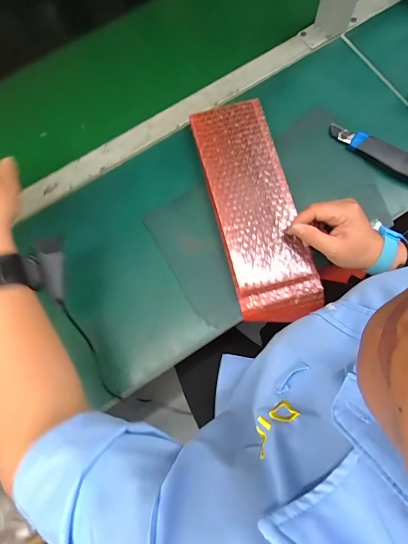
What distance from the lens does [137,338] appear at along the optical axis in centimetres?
47.2

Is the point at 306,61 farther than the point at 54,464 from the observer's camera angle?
Yes

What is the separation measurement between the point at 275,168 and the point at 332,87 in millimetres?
171

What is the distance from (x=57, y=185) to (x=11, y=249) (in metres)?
0.206

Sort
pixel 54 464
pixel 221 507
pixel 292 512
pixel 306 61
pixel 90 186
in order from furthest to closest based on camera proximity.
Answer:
pixel 306 61, pixel 90 186, pixel 54 464, pixel 221 507, pixel 292 512

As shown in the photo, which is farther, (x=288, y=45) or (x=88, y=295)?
(x=288, y=45)

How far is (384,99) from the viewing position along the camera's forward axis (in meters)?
0.525

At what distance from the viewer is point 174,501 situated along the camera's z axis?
0.204 m

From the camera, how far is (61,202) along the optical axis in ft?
1.534

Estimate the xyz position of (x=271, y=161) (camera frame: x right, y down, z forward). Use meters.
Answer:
(0.097, -0.158, 0.484)

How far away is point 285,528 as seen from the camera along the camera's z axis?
168 mm

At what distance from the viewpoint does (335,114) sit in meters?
0.512

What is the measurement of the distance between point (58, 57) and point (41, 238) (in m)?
0.389

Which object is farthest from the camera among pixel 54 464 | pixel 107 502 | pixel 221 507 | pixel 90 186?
pixel 90 186

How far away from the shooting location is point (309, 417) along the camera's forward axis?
237 millimetres

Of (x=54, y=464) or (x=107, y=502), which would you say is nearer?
(x=107, y=502)

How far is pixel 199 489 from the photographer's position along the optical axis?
0.209 metres

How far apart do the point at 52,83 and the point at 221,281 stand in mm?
492

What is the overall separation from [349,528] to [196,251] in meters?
0.375

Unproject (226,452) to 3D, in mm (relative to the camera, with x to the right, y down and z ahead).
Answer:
(16, 128, 245)

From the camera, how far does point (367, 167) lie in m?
0.497

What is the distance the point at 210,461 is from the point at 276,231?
0.311 meters

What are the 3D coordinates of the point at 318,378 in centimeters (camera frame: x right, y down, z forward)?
(8.8, 8.1, 26.0)
